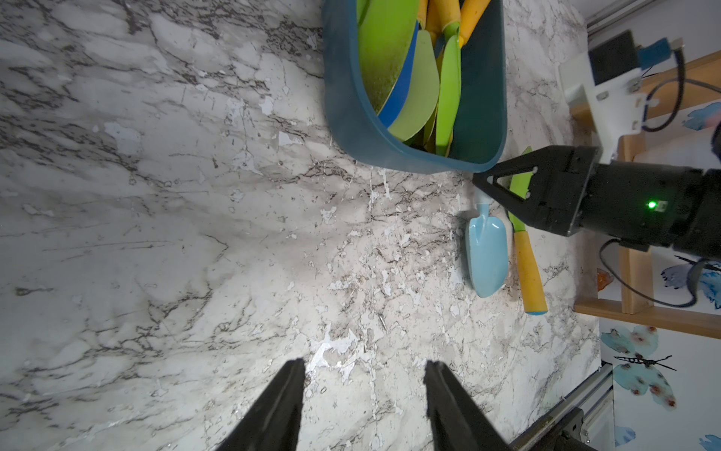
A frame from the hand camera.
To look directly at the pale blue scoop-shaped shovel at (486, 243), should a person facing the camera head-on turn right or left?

Left.

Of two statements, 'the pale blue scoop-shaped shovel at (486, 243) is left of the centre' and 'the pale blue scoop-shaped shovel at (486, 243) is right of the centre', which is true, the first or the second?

The second.

